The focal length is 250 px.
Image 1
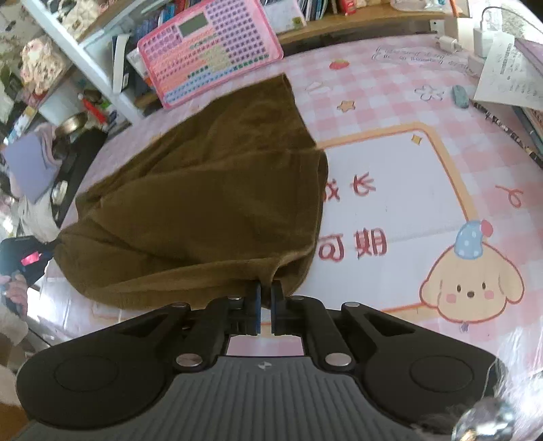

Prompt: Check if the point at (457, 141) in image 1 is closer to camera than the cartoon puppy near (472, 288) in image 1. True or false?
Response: False

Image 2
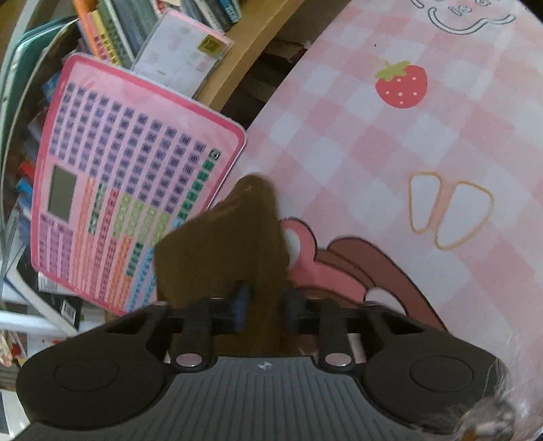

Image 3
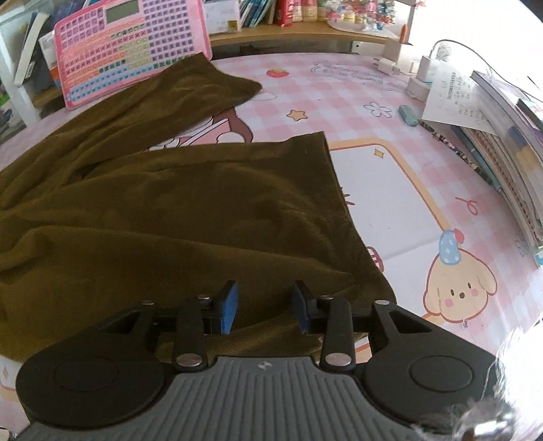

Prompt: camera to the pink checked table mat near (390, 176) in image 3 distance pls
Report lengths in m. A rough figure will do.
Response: 0.24 m from the camera.

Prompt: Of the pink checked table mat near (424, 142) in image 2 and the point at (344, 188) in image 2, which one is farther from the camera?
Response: Looks like the point at (344, 188) in image 2.

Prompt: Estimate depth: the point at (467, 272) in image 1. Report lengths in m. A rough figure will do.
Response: I'd say 0.15 m.

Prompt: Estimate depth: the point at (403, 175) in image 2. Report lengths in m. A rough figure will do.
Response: It's about 0.12 m away.

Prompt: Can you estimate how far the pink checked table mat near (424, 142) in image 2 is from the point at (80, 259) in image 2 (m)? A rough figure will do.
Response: I'd say 0.37 m.

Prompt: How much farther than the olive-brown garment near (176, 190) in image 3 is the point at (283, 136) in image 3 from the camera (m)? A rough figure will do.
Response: By about 0.05 m.

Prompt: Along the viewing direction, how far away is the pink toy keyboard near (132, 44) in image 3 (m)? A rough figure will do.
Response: I'd estimate 0.34 m.

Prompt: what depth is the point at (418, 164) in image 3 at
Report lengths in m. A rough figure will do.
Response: Roughly 0.25 m from the viewpoint.

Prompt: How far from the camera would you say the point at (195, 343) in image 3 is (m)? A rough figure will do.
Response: It's about 0.06 m away.

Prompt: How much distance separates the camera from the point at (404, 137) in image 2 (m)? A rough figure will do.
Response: Roughly 0.12 m.

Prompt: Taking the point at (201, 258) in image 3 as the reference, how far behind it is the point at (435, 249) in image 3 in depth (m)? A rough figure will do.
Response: That's about 0.03 m.

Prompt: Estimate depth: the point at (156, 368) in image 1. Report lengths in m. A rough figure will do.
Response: Depth: 0.05 m.

